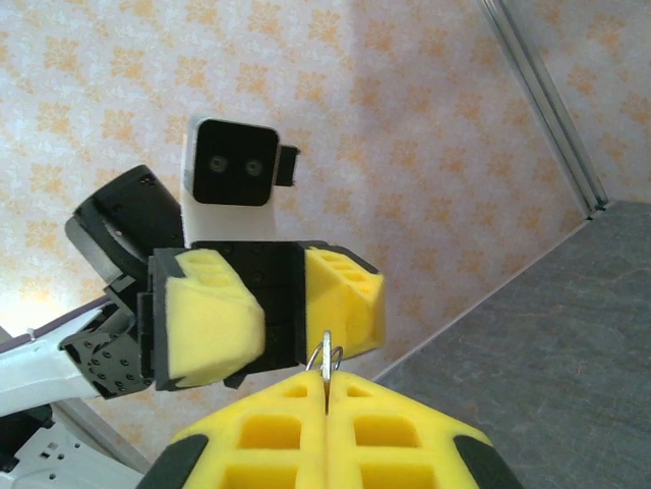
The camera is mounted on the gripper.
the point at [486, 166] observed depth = 28.6 inches.
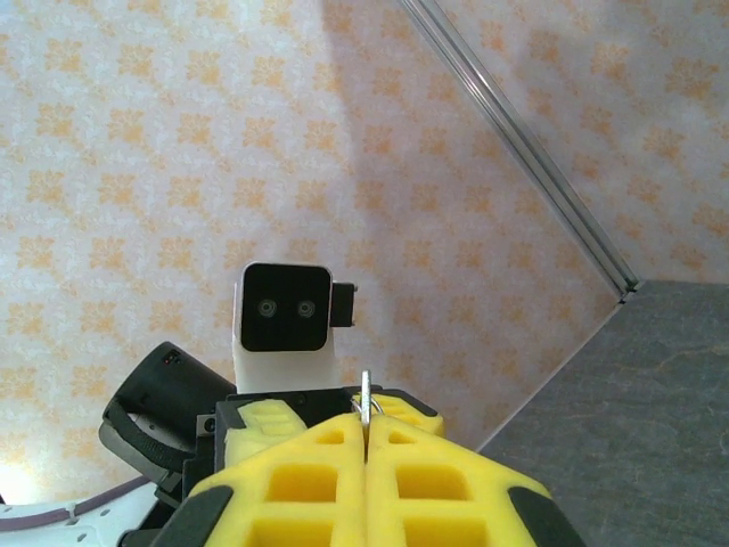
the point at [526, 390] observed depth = 31.0 inches.
